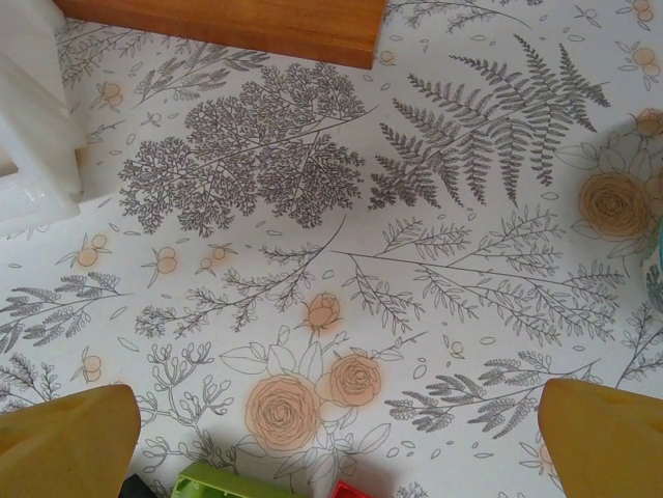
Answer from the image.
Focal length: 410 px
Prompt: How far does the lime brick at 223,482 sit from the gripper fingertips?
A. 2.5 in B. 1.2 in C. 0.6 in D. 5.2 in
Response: D

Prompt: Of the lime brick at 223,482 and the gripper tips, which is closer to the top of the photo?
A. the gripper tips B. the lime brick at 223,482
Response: A

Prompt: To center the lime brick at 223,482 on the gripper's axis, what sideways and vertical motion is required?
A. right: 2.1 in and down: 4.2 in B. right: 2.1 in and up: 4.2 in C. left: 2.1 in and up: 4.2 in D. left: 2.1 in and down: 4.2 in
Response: D

